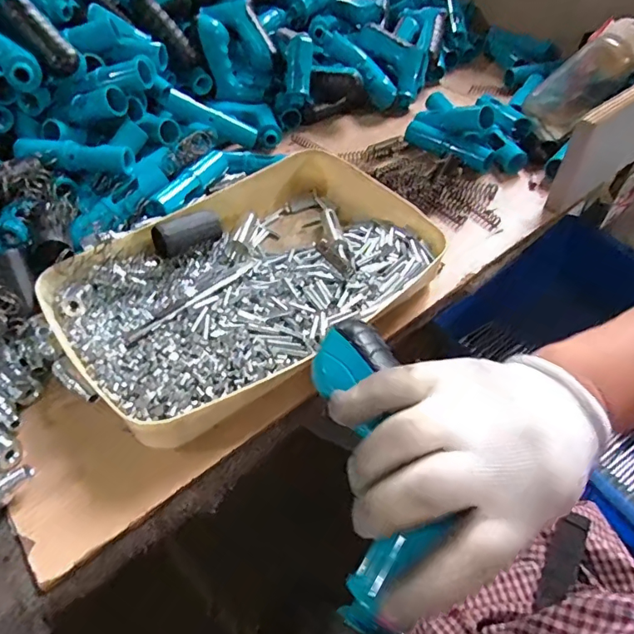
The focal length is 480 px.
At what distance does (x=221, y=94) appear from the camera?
690 mm

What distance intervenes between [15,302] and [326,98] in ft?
1.634

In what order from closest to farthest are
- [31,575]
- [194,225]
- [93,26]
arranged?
1. [31,575]
2. [194,225]
3. [93,26]

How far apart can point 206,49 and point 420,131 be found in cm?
31.3

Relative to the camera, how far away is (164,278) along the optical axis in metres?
0.463

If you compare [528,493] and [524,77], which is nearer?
[528,493]

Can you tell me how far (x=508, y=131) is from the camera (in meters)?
0.629

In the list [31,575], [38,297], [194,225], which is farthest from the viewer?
[194,225]

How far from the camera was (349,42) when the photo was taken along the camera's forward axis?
0.714m

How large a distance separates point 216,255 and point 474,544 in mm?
378

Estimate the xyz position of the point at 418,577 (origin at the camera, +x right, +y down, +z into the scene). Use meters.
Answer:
(0.040, 0.103, 0.191)

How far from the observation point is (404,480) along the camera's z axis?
0.643ft

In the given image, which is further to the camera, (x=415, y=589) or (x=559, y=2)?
(x=559, y=2)

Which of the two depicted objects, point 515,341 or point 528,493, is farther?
point 515,341

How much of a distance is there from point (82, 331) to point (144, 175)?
0.649ft

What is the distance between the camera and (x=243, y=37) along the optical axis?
698 mm

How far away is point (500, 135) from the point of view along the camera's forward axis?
2.043ft

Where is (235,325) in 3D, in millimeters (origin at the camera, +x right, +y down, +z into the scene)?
(-68, 7, 401)

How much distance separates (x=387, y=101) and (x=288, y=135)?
15.7cm

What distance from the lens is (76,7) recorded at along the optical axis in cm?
58.5

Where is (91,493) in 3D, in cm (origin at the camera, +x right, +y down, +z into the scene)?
(-16.2, 12.7, 34.6)

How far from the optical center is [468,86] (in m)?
0.765

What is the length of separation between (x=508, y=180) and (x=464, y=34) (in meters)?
0.363
